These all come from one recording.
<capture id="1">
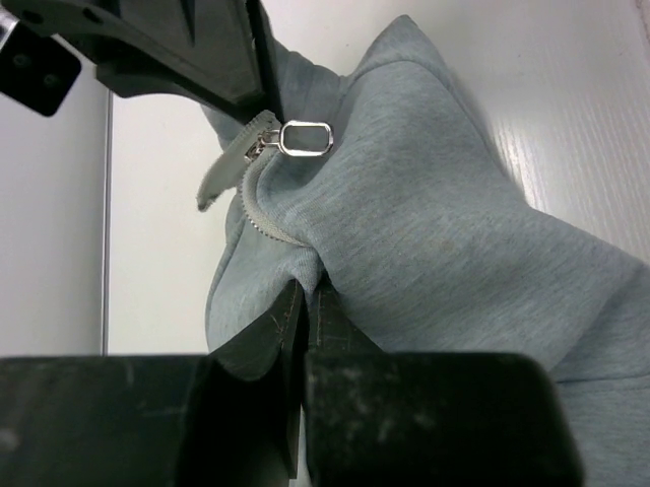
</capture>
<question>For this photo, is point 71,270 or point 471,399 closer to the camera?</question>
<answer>point 471,399</answer>
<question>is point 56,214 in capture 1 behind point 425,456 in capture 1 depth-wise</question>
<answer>yes</answer>
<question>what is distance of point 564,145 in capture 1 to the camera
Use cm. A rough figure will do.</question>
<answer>30</answer>
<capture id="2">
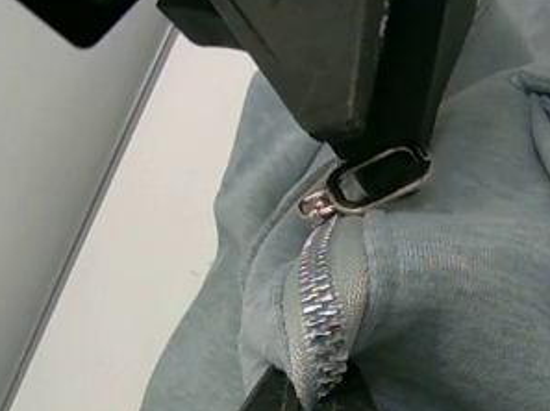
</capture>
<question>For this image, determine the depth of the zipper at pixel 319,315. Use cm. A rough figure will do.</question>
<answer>12</answer>
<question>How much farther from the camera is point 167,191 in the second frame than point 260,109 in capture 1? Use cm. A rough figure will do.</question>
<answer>53</answer>
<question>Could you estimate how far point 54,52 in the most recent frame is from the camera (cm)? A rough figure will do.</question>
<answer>78</answer>
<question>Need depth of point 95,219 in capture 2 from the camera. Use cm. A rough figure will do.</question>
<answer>78</answer>
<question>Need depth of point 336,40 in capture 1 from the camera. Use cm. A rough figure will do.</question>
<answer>44</answer>
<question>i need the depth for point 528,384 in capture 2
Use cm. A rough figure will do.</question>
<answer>14</answer>
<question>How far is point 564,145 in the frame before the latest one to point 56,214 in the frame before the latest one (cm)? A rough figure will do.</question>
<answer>74</answer>
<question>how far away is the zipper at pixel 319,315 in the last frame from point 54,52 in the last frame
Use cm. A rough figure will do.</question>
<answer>72</answer>
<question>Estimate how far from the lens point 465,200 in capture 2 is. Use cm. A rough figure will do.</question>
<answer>16</answer>
